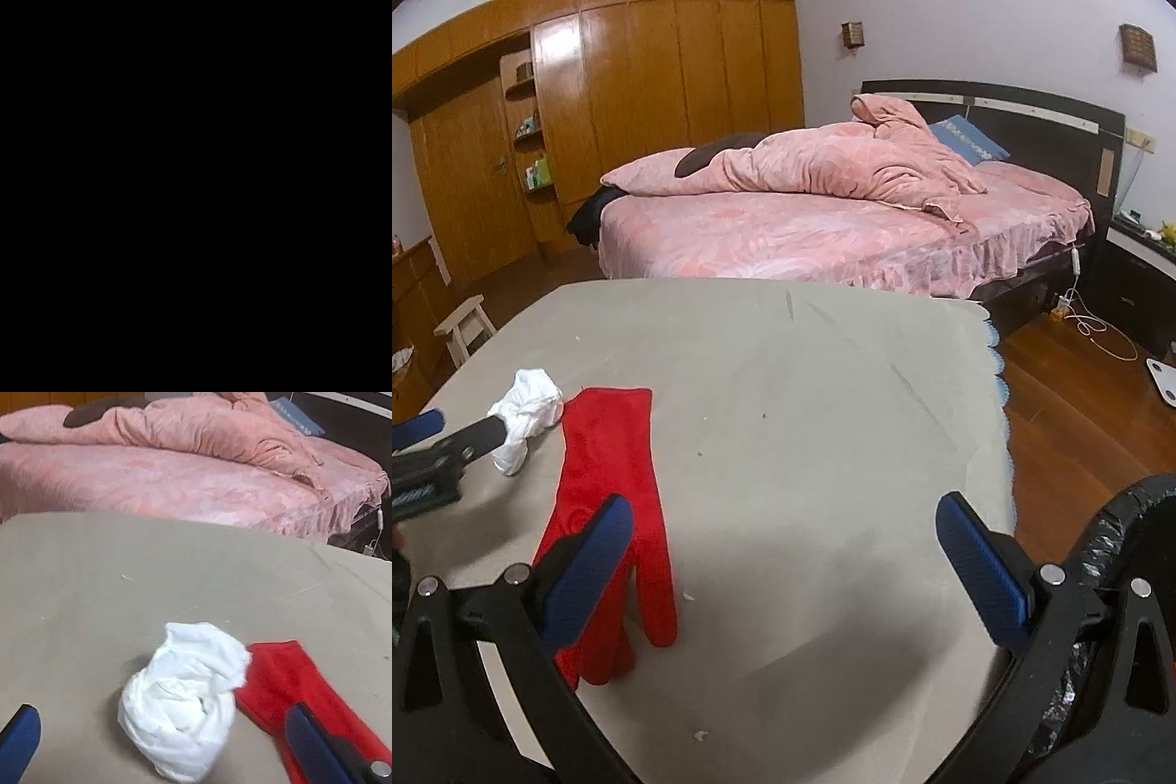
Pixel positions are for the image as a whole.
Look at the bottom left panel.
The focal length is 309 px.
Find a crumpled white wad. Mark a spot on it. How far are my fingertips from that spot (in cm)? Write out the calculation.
Where the fingertips would meet: pixel (163, 697), depth: about 13.1 cm
Crumpled white wad: pixel (184, 703), depth: about 13.4 cm
Forward = object depth - fingertip depth = 13.4 - 13.1 = 0.3 cm
Right of the fingertips: about 0.9 cm
Down from the fingertips: about 0.3 cm
Distance = sqrt(forward^2 + right^2 + down^2) = sqrt(0.3^2 + 0.9^2 + 0.3^2) = 1.0 cm
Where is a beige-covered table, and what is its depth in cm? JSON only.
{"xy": [73, 602], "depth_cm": 23.7}
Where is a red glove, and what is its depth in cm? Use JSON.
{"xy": [282, 679], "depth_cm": 17.1}
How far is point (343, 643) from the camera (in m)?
0.22
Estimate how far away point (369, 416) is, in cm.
138.1
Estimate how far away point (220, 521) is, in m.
0.52
